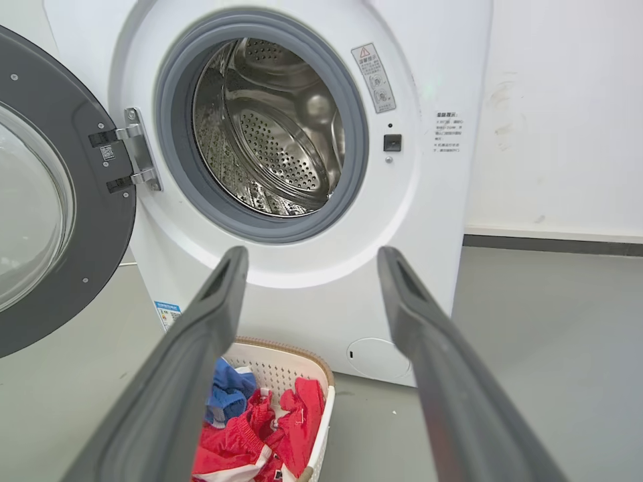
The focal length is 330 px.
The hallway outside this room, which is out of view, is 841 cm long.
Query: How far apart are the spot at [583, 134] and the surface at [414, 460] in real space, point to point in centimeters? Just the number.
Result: 87.8
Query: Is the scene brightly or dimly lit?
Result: The scene is brightly and fairly evenly lit.
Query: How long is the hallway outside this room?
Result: 841 cm
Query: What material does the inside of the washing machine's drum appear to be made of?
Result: Shiny metal
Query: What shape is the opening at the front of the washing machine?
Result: Round
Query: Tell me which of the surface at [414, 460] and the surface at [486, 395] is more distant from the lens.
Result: surface at [414, 460]
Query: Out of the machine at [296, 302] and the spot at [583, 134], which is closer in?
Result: machine
